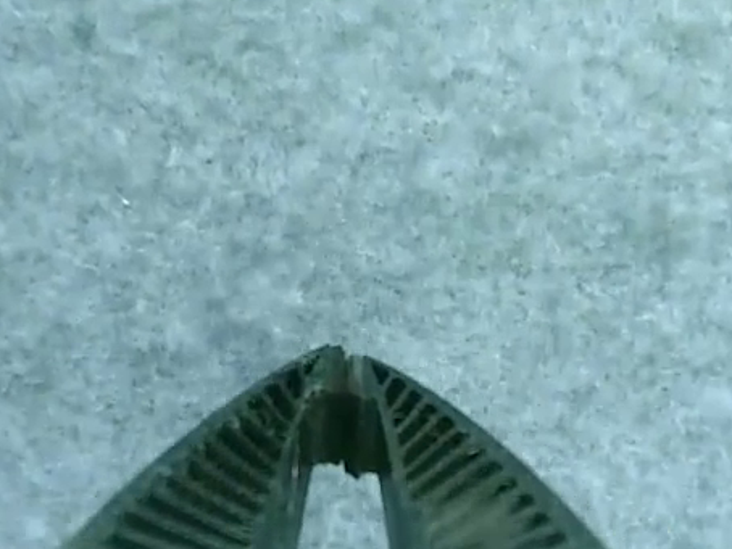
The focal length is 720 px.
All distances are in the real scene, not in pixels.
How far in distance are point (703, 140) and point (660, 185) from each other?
1.5 centimetres

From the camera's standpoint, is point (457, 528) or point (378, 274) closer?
point (457, 528)

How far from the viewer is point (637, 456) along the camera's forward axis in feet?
0.494

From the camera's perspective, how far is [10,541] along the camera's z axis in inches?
5.76

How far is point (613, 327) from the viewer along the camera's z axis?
15.5 centimetres

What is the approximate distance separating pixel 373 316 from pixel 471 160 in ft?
0.136

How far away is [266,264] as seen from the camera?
156 mm

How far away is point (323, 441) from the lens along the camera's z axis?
12.0 centimetres

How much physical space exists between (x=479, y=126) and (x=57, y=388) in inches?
4.12

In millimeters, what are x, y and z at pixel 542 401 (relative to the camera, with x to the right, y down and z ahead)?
(37, 27, 152)

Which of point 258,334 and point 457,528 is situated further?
point 258,334

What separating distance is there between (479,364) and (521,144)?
0.050 m

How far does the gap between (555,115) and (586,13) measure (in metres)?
0.027

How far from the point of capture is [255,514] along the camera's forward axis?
9.6cm

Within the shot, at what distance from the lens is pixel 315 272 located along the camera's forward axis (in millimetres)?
156

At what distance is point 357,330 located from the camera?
0.505 feet

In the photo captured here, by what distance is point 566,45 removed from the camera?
0.165 m

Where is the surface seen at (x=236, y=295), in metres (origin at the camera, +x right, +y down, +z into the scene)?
(-0.027, 0.004, 0.155)

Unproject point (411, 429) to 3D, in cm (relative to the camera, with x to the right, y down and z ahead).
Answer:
(0.7, 2.3, 10.9)

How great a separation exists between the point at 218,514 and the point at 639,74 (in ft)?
0.433
